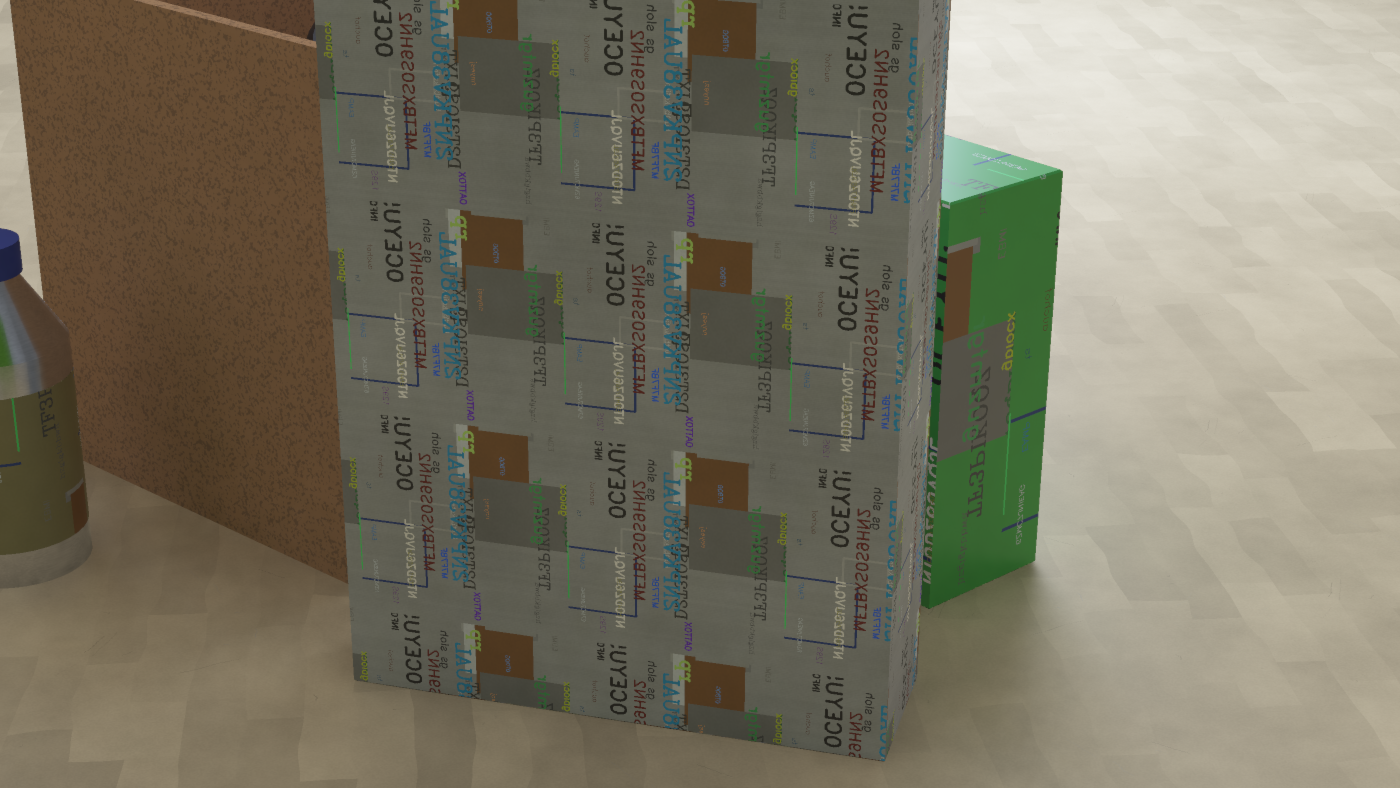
Between the point at 485,121 and the point at 159,416, the lens is nearest to the point at 485,121.
In the real scene, the point at 1357,496 and the point at 612,667 are separated by 37.2 centimetres, point to point.
The camera is separated from the point at 609,482 by 79.8 centimetres.
